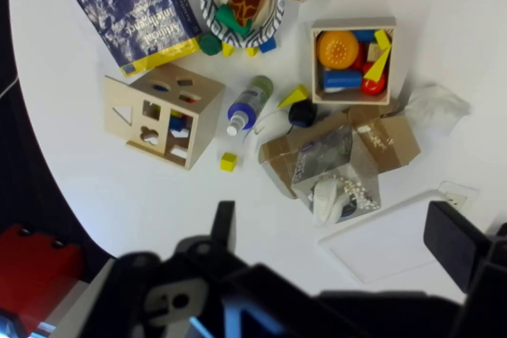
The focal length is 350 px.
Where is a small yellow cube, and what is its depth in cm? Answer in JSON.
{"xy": [228, 163], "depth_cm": 83.6}
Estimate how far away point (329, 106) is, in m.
0.695
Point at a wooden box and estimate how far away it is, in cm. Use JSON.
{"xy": [205, 127], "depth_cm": 70.6}
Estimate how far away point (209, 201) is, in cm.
95.4
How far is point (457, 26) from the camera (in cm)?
56.9
